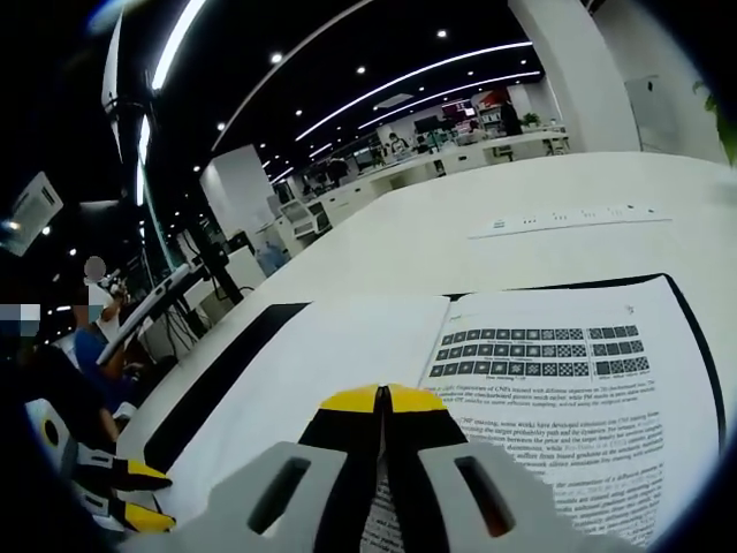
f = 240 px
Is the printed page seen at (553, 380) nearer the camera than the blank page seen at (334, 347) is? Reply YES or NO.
YES
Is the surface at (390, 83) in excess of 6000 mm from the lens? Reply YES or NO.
NO
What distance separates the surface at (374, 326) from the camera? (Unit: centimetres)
Maybe 19.6 cm.
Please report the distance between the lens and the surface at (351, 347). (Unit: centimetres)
The depth is 18.4 cm.
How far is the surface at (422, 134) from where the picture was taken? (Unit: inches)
Looks like 190.2 in.
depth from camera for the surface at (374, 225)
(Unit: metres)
Estimated at 0.532 m.
